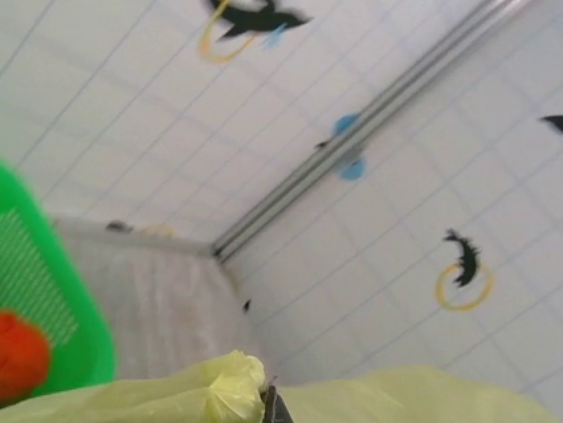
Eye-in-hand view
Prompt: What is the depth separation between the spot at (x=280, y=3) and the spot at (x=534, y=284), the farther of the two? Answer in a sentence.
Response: It's 13.4 cm deeper.

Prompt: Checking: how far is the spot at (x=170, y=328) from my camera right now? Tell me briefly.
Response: Around 65.8 cm.

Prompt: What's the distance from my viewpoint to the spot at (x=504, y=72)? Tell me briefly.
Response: Around 78.4 cm.

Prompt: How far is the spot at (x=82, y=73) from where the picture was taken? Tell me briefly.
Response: 51.6 cm.

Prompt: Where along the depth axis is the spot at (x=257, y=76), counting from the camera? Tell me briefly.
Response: 65.7 cm.

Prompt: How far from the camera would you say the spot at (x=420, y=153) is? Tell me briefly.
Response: Roughly 82.4 cm.

